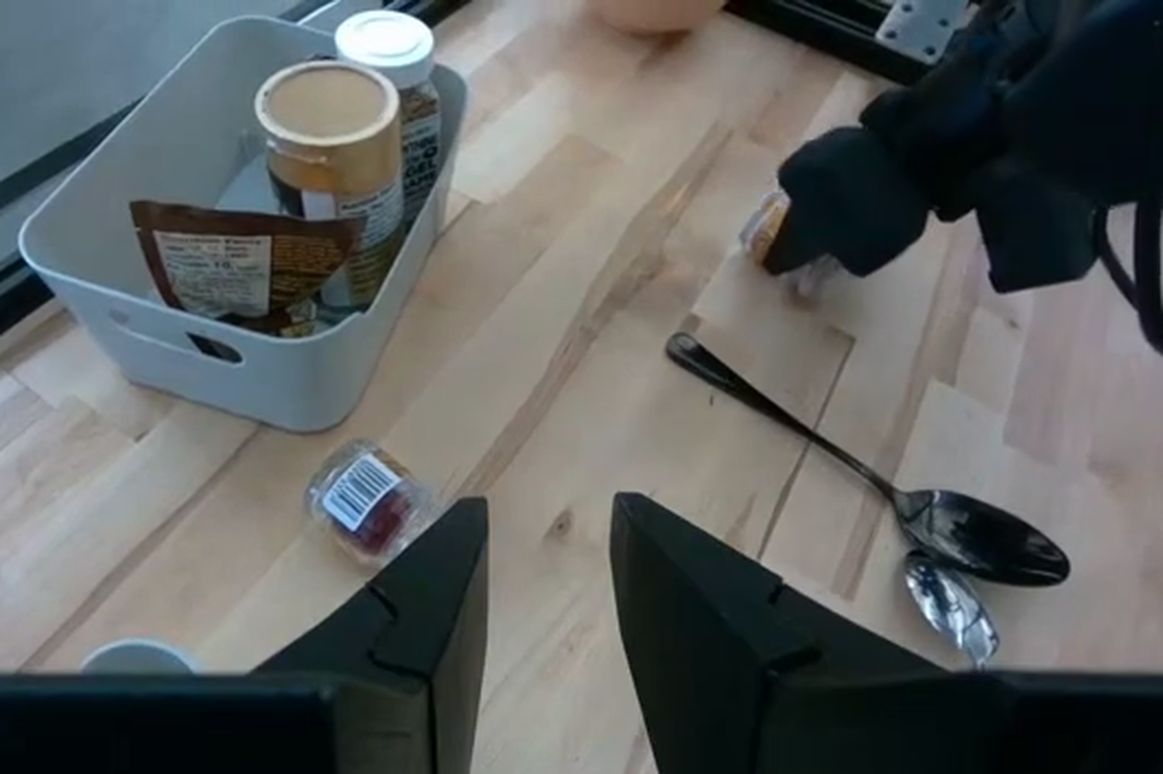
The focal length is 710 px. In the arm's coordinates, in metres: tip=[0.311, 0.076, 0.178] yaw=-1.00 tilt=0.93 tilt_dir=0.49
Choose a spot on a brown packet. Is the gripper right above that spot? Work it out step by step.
Brown packet: pixel (241, 263)
Going straight down, the gripper lands at: (463, 726)
Offset right in the image ≈ -0.094 m
Offset up in the image ≈ 0.147 m
Image right, in the arm's axes = (cos(yaw), sin(yaw)) = (cos(-1.00), sin(-1.00)) = (0.540, -0.841)
Image up, in the arm's axes = (-sin(yaw), cos(yaw)) = (0.841, 0.540)
Move = offset right × image right + offset up × image up = -0.094 × (0.540, -0.841) + 0.147 × (0.841, 0.540) = (0.073, 0.158) m
Target = tip + move = (0.311, 0.076) + (0.073, 0.158) = (0.384, 0.234) m
Distance to move = √(0.073² + 0.158²) = 0.174 m
Lined up (within 0.02 m)? 0.174 ≥ 0.02, so no
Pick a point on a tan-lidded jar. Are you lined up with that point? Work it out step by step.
Tan-lidded jar: pixel (329, 101)
Going straight down, the gripper lands at: (463, 726)
Offset right in the image ≈ -0.067 m
Offset up in the image ≈ 0.214 m
Image right, in the arm's axes = (cos(yaw), sin(yaw)) = (cos(-1.00), sin(-1.00)) = (0.540, -0.841)
Image up, in the arm's axes = (-sin(yaw), cos(yaw)) = (0.841, 0.540)
Move = offset right × image right + offset up × image up = -0.067 × (0.540, -0.841) + 0.214 × (0.841, 0.540) = (0.144, 0.172) m
Target = tip + move = (0.311, 0.076) + (0.144, 0.172) = (0.455, 0.248) m
Distance to move = √(0.144² + 0.172²) = 0.224 m
Lined up (within 0.02 m)? 0.224 ≥ 0.02, so no
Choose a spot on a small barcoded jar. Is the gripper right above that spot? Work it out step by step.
Small barcoded jar: pixel (366, 499)
Going straight down, the gripper lands at: (463, 726)
Offset right in the image ≈ -0.042 m
Offset up in the image ≈ 0.075 m
Image right, in the arm's axes = (cos(yaw), sin(yaw)) = (cos(-1.00), sin(-1.00)) = (0.540, -0.841)
Image up, in the arm's axes = (-sin(yaw), cos(yaw)) = (0.841, 0.540)
Move = offset right × image right + offset up × image up = -0.042 × (0.540, -0.841) + 0.075 × (0.841, 0.540) = (0.040, 0.076) m
Target = tip + move = (0.311, 0.076) + (0.040, 0.076) = (0.351, 0.152) m
Distance to move = √(0.040² + 0.076²) = 0.086 m
Lined up (within 0.02 m)? 0.086 ≥ 0.02, so no
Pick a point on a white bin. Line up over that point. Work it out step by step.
White bin: pixel (182, 151)
Going straight down, the gripper lands at: (463, 726)
Offset right in the image ≈ -0.153 m
Offset up in the image ≈ 0.258 m
Image right, in the arm's axes = (cos(yaw), sin(yaw)) = (cos(-1.00), sin(-1.00)) = (0.540, -0.841)
Image up, in the arm's axes = (-sin(yaw), cos(yaw)) = (0.841, 0.540)
Move = offset right × image right + offset up × image up = -0.153 × (0.540, -0.841) + 0.258 × (0.841, 0.540) = (0.134, 0.268) m
Target = tip + move = (0.311, 0.076) + (0.134, 0.268) = (0.445, 0.344) m
Distance to move = √(0.134² + 0.268²) = 0.300 m
Lined up before the move (within 0.02 m)? 0.300 ≥ 0.02, so no
